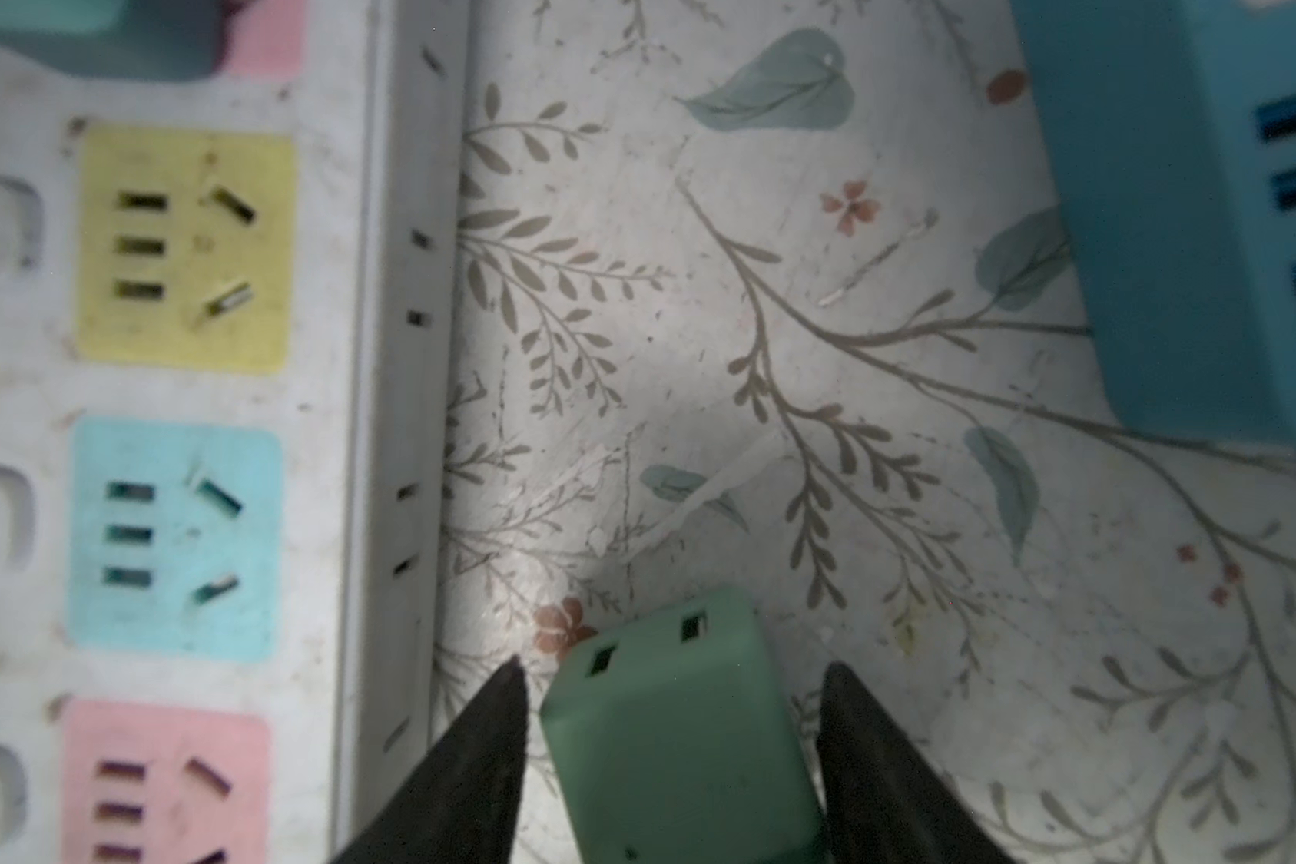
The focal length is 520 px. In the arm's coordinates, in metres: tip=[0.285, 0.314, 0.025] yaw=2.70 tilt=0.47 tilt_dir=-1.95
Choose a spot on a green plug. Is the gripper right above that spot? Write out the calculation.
Green plug: pixel (675, 744)
Spot straight below the gripper: (668, 691)
Offset right in the image ≈ 0.001 m
Offset up in the image ≈ 0.000 m
Image right, in the arm's axes = (cos(yaw), sin(yaw)) = (cos(2.70), sin(2.70)) = (-0.904, 0.427)
Image up, in the arm's axes = (-sin(yaw), cos(yaw)) = (-0.427, -0.904)
Move = offset right × image right + offset up × image up = 0.001 × (-0.904, 0.427) + 0.000 × (-0.427, -0.904) = (-0.001, 0.000) m
New position = tip + move = (0.285, 0.314) + (-0.001, 0.000) = (0.284, 0.314) m
Distance to move = √((-0.001)² + 0.000²) = 0.001 m
Lined up (within 0.02 m)? 0.001 < 0.02, so yes
